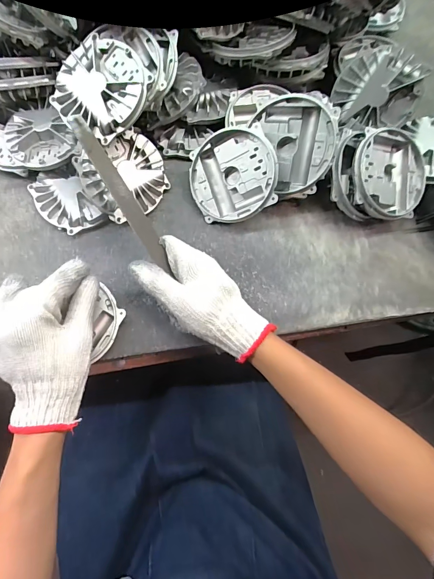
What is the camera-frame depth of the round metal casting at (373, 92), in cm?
45.4
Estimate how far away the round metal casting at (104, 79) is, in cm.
38.8
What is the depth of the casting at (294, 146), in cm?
40.9
